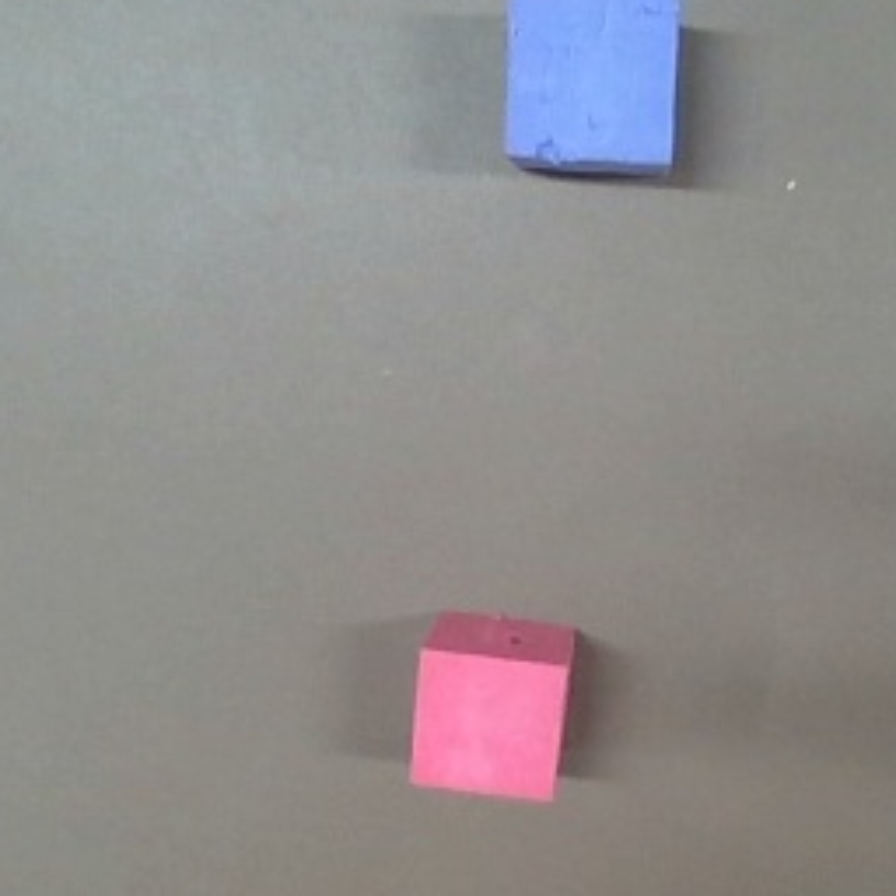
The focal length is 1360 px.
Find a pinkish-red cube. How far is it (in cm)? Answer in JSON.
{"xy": [491, 708], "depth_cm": 55.1}
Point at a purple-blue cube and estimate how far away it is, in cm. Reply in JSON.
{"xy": [600, 75], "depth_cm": 48.5}
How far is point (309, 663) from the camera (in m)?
0.607
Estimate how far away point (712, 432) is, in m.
0.575
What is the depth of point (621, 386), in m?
0.571
